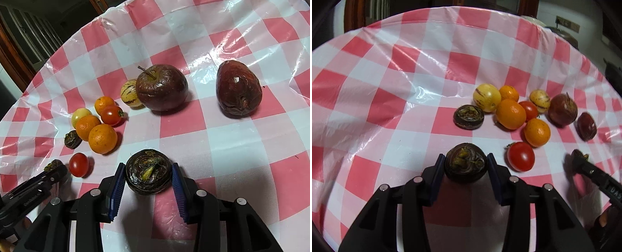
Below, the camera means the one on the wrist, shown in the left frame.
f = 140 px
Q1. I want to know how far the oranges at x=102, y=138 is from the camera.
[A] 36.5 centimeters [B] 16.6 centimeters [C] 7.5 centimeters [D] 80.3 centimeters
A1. [B]

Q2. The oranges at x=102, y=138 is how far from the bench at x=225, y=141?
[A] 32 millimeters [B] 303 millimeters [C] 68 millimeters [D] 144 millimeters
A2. [D]

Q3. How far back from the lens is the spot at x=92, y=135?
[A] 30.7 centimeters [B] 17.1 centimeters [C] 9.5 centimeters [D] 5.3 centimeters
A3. [B]

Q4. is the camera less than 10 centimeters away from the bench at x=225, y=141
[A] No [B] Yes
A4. [A]

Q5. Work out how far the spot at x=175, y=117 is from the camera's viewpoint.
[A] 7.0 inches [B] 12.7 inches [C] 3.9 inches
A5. [A]

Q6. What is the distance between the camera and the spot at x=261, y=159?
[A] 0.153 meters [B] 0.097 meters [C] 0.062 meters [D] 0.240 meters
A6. [B]

